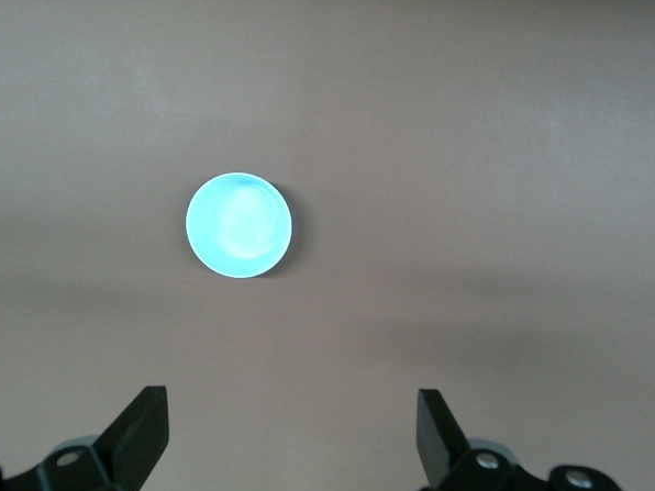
> is the spot at pixel x=518, y=347 further away than 1000 mm from cam
Format: JSON
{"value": false}
> How far from the camera would you say the spot at pixel x=209, y=335 is (mm)? Roughly is fine. Format: JSON
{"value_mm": 548}
> The spot at pixel x=164, y=233 is how far from the camera (mm)? Roughly is fine. Format: JSON
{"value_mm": 526}
> Range to the spot at pixel x=544, y=76 (mm)? Roughly is fine. Format: JSON
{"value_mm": 487}
> does the spot at pixel x=415, y=203 sit further than 900 mm away from the lens
Format: JSON
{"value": false}
